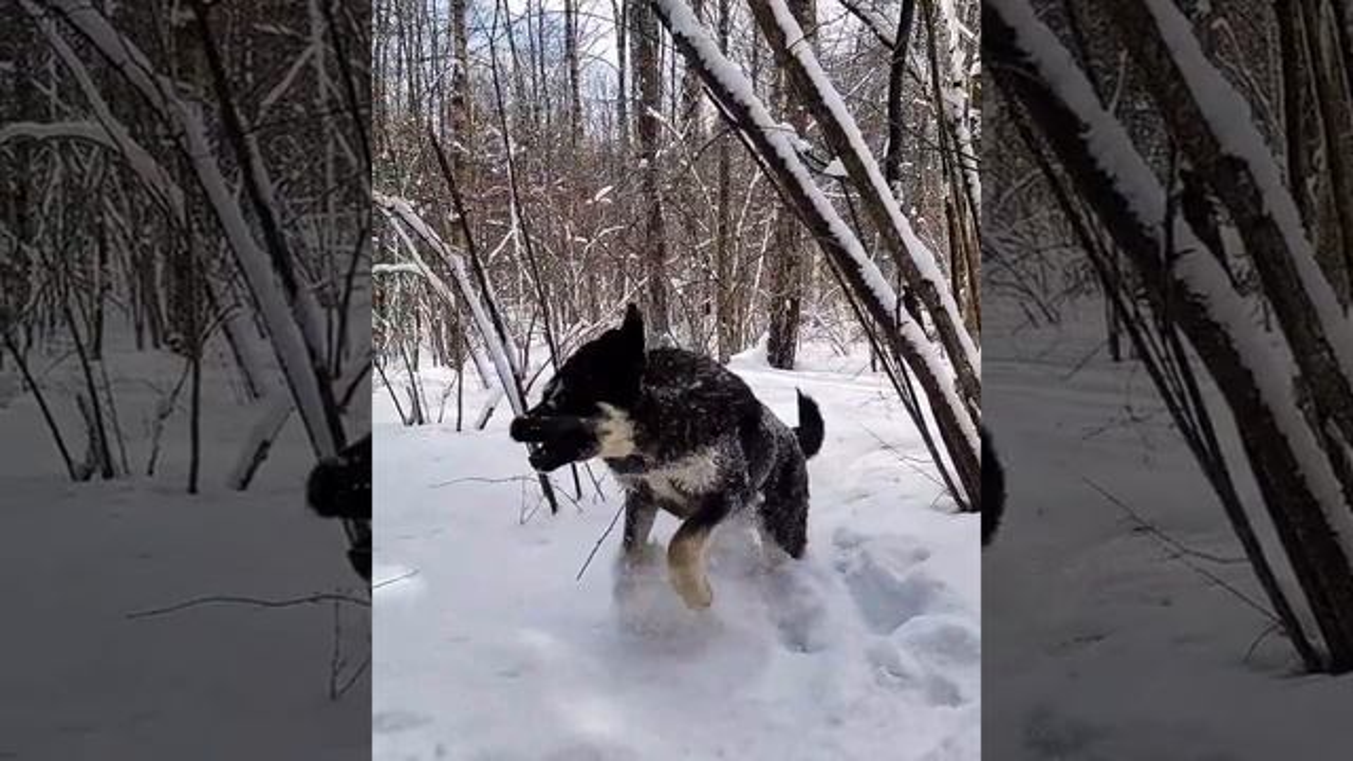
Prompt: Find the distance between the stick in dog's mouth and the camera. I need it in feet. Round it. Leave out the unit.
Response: 13

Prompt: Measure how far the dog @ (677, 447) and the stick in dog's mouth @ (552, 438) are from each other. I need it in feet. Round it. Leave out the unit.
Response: 1

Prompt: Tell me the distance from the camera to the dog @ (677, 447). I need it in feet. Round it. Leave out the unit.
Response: 13

